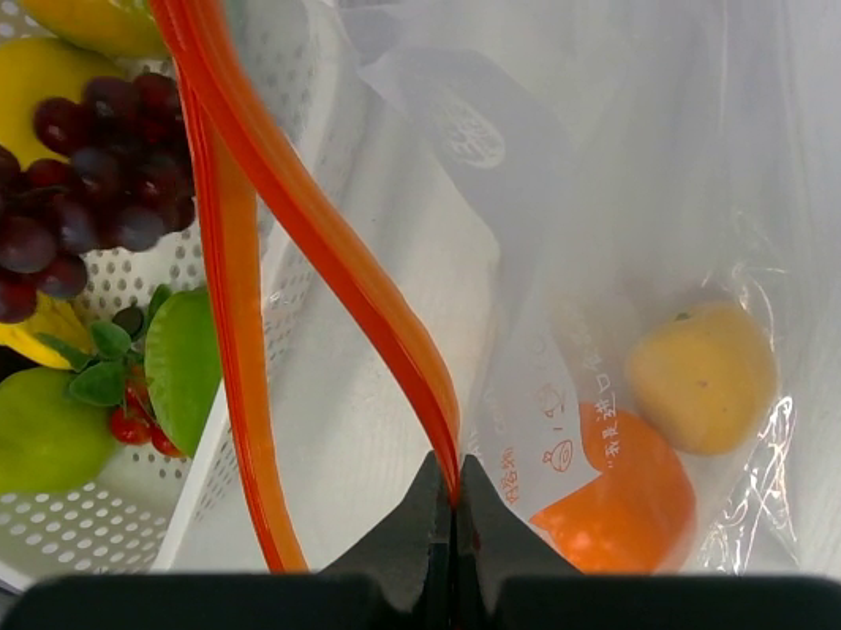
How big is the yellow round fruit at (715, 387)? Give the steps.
Actual span: about 5.9 cm
Opposite edges: (662, 327), (753, 430)
Apparent span = sqrt((753 - 662)^2 + (430 - 327)^2) = 137 px
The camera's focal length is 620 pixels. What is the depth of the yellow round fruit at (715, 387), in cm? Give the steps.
Distance from the camera = focal length * actual span / apparent span = 620 * 5.9 / 137 = 26.7 cm
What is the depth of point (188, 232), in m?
0.351
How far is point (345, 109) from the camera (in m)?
0.279
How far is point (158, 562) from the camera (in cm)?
30.0
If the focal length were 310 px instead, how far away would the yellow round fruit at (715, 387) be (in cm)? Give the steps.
Distance from the camera = focal length * actual span / apparent span = 310 * 5.9 / 137 = 13.4 cm
